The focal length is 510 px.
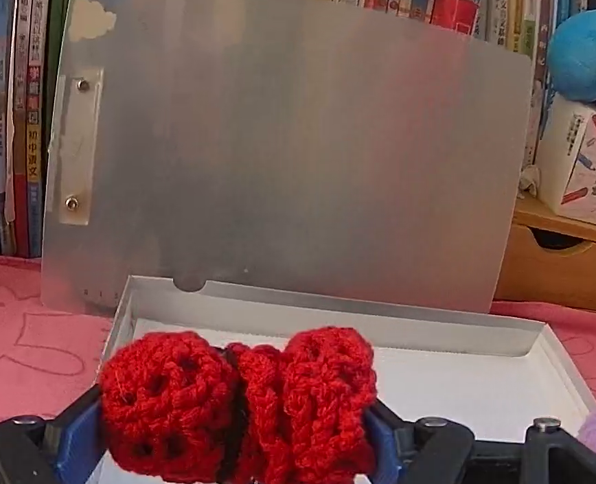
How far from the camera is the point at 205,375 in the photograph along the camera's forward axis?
0.121m

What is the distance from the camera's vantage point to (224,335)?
0.318 m

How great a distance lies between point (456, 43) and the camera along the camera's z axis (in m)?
0.318

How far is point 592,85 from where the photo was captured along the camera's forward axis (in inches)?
13.74

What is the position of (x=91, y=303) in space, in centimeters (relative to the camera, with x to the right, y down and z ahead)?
(-13.2, 3.9, 31.0)

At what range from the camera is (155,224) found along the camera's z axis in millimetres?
314

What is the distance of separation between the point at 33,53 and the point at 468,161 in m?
0.295

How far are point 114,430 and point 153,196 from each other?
0.215m

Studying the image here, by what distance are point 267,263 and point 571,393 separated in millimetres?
227

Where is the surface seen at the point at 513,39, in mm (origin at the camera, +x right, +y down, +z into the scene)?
(186, -171, 384)

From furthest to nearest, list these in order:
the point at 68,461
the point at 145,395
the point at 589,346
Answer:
the point at 589,346, the point at 145,395, the point at 68,461

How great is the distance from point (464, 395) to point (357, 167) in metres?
0.163

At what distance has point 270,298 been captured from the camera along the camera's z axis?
0.318 meters

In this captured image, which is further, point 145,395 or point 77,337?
point 77,337

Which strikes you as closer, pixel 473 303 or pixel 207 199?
pixel 207 199

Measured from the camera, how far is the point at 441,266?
354mm

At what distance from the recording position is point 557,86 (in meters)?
0.382

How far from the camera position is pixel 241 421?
12.1cm

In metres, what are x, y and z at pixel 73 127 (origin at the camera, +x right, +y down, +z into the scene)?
(-0.135, -0.072, 0.289)

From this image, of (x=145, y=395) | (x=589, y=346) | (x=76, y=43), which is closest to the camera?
(x=145, y=395)

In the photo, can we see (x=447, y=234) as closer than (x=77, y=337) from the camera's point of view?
No

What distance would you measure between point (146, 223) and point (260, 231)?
0.073 metres

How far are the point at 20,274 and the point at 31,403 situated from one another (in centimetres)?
11.8
